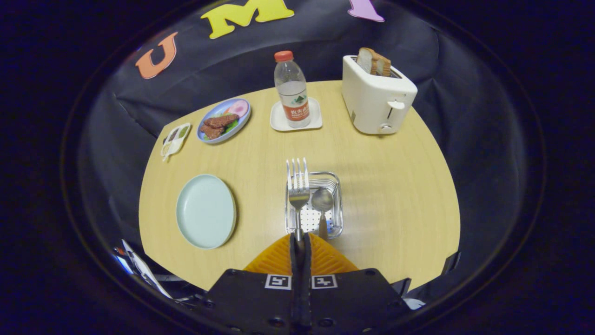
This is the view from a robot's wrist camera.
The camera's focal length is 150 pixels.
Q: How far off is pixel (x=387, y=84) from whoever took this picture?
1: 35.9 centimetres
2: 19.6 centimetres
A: 2
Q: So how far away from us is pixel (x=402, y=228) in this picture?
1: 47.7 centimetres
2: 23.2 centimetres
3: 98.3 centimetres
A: 2
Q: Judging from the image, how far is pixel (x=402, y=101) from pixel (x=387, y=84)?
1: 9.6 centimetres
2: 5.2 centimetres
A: 2
